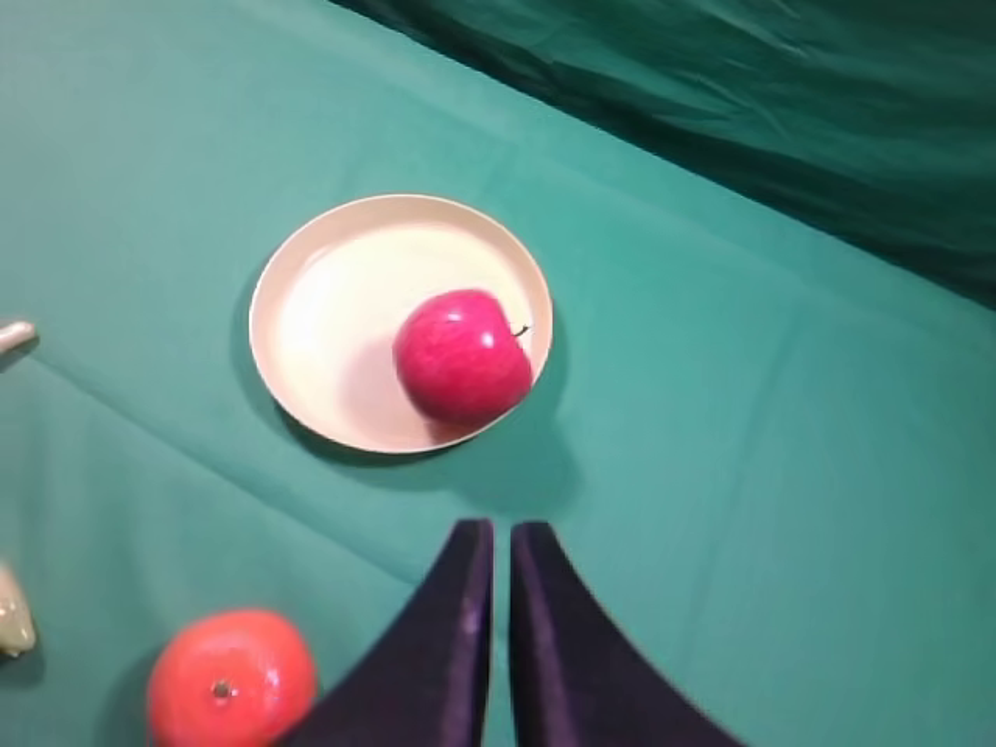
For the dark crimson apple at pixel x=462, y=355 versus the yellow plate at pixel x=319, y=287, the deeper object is the yellow plate.
